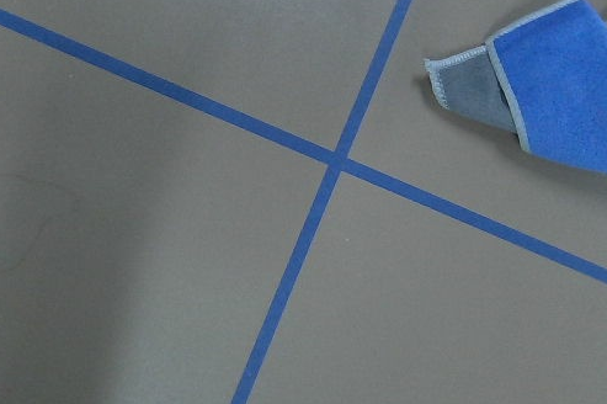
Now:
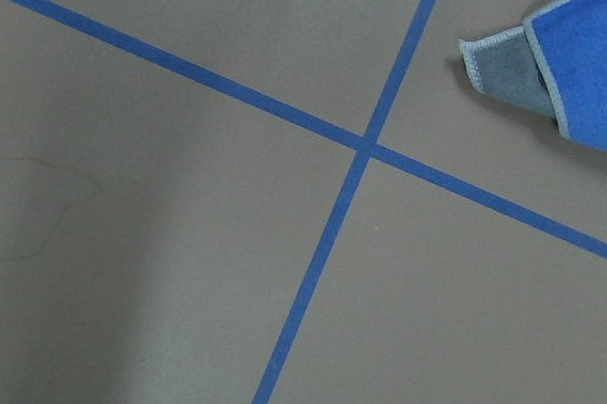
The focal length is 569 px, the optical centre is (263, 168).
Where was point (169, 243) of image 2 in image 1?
[147, 255]
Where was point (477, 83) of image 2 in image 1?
[442, 99]
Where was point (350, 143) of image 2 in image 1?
[322, 158]
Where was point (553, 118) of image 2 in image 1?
[514, 133]
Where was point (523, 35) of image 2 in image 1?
[486, 53]
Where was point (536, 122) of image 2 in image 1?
[498, 137]
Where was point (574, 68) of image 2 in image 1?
[533, 86]
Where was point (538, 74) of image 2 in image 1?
[500, 91]
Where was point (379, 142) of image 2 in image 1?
[350, 156]
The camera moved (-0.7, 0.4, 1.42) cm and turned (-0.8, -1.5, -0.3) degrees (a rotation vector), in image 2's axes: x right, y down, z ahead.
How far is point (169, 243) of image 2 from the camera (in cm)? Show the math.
Same point in image 1: (147, 255)
Lens distortion: small
Without the rotation = (147, 255) rotated by (0.8, 1.5, 0.3) degrees = (162, 246)
Disparity in x = 162 − 169 = -7 px, too small to triangulate
Depth by eye ≈ 37.6 cm
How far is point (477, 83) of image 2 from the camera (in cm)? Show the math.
Same point in image 1: (442, 99)
Lens distortion: small
Without the rotation = (442, 99) rotated by (0.8, 1.5, 0.3) degrees = (459, 91)
Disparity in x = 459 − 477 = -18 px
Pixels from centre = 459 − 263 = 196 px
Depth = (focal length × move right − pixels from centre × move ahead) / disparity = (569 × (-0.7) − 196 × 1.42) / (-18) = (-398.3 − 278.32) / (-18) = -676.62 / (-18) = 37.6 cm
